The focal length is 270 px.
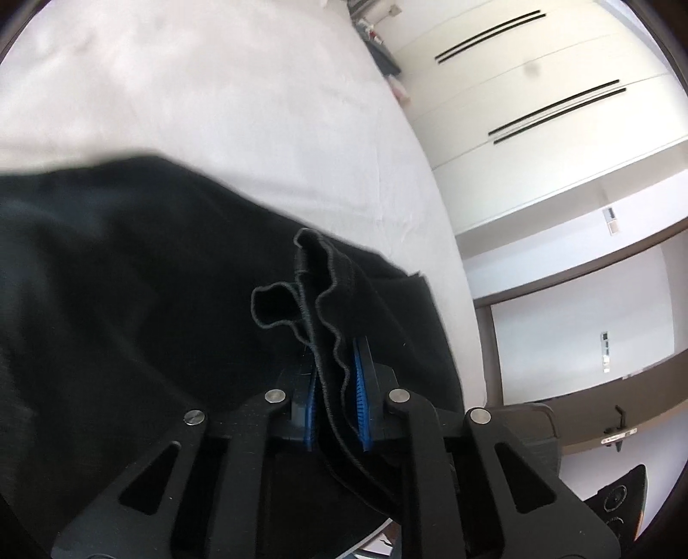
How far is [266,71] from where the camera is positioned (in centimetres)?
25.7

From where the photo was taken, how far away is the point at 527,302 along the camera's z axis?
1807 mm

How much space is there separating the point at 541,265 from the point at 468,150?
93.8 cm

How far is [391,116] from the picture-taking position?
1.793 ft

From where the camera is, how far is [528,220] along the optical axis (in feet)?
4.238

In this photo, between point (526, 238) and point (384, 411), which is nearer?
point (384, 411)

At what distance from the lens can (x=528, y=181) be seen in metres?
1.159

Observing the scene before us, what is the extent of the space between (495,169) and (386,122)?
3.990 ft

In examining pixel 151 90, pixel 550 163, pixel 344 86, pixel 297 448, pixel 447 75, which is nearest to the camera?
pixel 297 448

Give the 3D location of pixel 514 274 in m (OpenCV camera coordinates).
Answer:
(1.266, -0.029, 1.600)

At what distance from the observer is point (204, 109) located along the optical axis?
0.176m

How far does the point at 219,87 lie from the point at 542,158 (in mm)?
1667

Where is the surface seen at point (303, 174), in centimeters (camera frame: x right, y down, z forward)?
(-3.3, -10.0, 23.9)

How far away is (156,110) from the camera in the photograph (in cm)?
14.0

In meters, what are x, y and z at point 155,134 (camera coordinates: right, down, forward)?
(-0.132, -0.105, 0.136)

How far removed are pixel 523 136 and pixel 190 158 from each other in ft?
5.826

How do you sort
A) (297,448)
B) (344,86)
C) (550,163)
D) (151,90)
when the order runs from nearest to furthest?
(297,448), (151,90), (344,86), (550,163)

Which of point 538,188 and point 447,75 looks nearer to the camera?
point 538,188

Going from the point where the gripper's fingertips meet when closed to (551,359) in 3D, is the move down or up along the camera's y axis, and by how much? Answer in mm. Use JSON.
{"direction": "down", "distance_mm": 639}

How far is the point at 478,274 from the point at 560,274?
2.122 ft

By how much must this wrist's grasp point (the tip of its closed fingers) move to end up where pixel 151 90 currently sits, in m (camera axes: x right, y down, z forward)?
(-0.157, -0.194, 0.006)

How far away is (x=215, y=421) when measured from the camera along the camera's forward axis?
0.064 m

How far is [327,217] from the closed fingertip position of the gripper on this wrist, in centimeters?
14.6

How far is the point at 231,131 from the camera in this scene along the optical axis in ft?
0.625

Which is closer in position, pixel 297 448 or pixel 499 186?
pixel 297 448

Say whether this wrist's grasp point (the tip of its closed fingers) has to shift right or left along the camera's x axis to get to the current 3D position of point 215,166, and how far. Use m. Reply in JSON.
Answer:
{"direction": "left", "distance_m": 0.091}

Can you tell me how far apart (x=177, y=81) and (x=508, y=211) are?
62.56 inches
